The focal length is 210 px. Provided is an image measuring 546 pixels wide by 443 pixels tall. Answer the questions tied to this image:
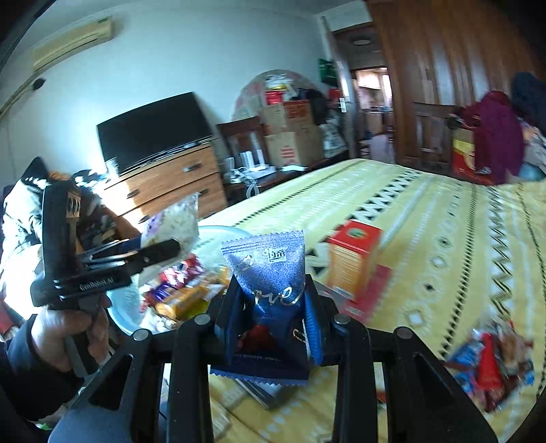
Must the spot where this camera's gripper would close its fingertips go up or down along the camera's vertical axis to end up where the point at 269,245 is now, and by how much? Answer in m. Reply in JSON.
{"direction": "up", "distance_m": 0.027}

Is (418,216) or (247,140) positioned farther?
(247,140)

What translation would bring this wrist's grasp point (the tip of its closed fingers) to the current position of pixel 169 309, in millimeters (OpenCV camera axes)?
(-175, 103, 173)

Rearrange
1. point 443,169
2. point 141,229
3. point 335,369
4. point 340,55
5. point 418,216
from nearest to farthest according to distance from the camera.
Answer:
point 335,369, point 418,216, point 141,229, point 443,169, point 340,55

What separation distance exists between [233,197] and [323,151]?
3.240ft

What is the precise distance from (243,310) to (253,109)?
2.05m

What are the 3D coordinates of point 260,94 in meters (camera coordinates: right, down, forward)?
(-0.118, -1.296, 1.757)

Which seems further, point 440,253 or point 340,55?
point 340,55

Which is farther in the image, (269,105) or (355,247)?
(269,105)

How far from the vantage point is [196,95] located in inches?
57.26

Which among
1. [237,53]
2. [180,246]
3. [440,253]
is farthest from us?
[237,53]

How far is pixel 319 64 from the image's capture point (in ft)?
6.93

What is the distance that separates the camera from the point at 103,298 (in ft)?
0.55

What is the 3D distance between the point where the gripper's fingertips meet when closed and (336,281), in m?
0.30

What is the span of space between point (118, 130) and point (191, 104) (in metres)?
0.63

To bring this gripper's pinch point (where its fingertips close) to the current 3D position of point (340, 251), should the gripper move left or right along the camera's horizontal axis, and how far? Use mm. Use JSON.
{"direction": "right", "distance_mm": 117}

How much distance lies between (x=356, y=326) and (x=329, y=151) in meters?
2.10

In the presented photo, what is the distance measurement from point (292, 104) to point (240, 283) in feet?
6.13

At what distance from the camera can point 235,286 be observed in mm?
101

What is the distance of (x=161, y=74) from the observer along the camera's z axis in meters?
1.22

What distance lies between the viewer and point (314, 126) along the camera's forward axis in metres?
1.82

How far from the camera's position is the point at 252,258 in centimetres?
10.2

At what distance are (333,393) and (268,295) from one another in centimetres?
28.9

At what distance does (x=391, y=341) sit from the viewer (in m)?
0.07

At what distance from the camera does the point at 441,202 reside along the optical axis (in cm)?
64.6

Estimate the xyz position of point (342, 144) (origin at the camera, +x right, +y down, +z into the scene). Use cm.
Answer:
(74.2, -87.0, 201.9)

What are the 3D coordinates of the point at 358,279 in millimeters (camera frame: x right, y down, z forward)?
(155, 96, 346)
